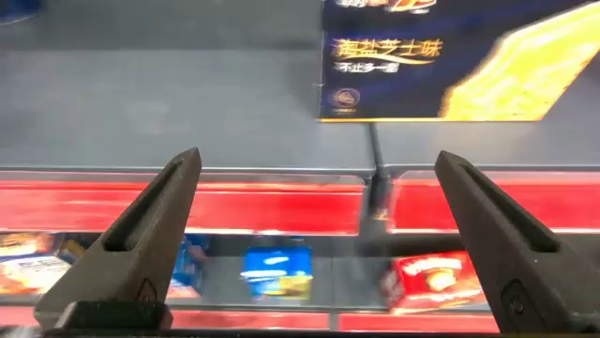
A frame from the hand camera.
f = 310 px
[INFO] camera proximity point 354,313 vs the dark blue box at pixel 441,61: dark blue box at pixel 441,61
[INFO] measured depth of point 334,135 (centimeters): 22.4
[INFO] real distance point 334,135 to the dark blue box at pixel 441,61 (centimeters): 8.3
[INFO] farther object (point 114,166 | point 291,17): point 291,17
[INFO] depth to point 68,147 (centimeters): 22.4
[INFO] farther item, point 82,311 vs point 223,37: point 223,37
